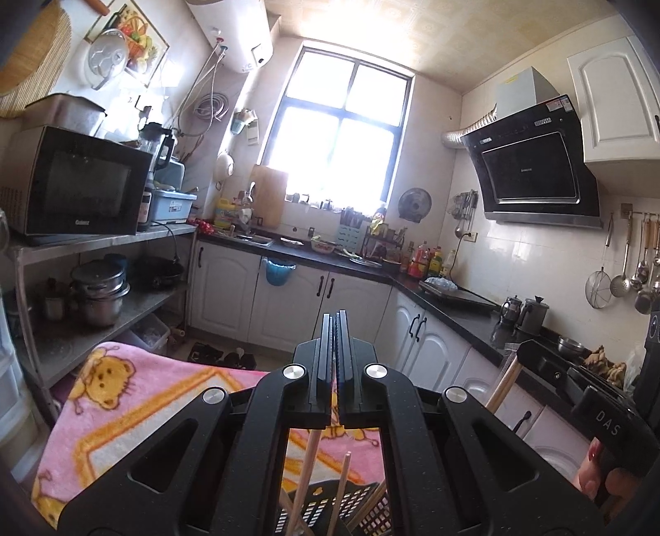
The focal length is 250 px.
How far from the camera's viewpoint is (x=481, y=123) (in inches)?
55.32

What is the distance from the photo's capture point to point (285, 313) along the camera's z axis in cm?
153.2

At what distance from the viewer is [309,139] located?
2.017 m

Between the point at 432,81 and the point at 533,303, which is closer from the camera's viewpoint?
the point at 533,303

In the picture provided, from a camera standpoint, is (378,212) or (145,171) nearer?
(145,171)

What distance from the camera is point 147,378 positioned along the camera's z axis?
0.401 meters

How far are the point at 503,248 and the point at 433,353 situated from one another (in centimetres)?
88.2

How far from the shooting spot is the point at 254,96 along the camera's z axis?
5.838ft

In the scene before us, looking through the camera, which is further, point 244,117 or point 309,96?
point 309,96

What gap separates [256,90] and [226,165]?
0.814 m

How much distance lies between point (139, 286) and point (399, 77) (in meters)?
2.807

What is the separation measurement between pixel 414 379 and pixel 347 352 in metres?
1.175

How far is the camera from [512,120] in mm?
871

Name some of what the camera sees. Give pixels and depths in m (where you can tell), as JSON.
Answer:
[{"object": "metal shelf rack", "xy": [103, 239]}, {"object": "microwave", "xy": [78, 194]}, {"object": "dark slotted utensil basket", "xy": [377, 520]}, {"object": "pink cartoon blanket", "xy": [136, 404], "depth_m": 0.320}, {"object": "wooden chopstick", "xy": [307, 466]}]

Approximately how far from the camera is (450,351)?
877mm

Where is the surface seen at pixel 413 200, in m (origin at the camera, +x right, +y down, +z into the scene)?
(0.715, -0.531, 2.032)

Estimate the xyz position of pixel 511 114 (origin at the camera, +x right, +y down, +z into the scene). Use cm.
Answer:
(89.7, -72.9, 84.9)

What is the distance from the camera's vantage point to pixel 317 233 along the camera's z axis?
2029mm
